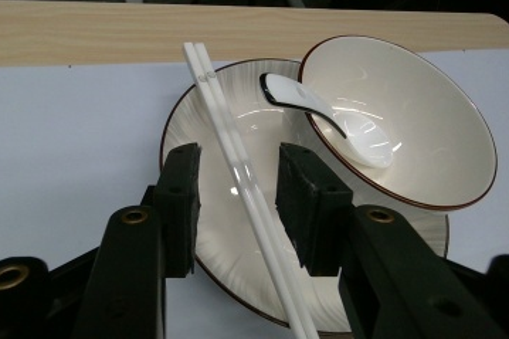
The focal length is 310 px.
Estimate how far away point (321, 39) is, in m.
0.343
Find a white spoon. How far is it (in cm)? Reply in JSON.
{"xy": [365, 145], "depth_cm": 20.5}
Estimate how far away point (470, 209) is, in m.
0.239
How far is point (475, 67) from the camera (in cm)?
33.8
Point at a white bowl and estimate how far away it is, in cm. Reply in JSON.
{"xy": [372, 78], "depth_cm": 20.3}
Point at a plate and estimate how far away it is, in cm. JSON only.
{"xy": [227, 250], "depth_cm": 17.5}
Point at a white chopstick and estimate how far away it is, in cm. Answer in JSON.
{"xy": [196, 54], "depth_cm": 20.2}
